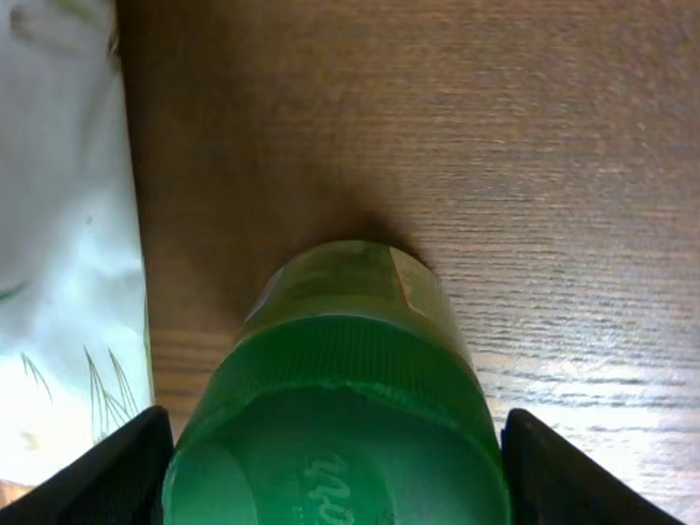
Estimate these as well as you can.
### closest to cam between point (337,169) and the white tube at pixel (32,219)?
the white tube at pixel (32,219)

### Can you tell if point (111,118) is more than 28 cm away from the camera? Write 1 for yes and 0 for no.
0

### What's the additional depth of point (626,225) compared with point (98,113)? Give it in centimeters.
2.2 cm

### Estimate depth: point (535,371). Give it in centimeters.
16.7 cm

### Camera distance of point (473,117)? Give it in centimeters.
14.2 cm

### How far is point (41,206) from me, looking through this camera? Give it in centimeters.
12.0 cm

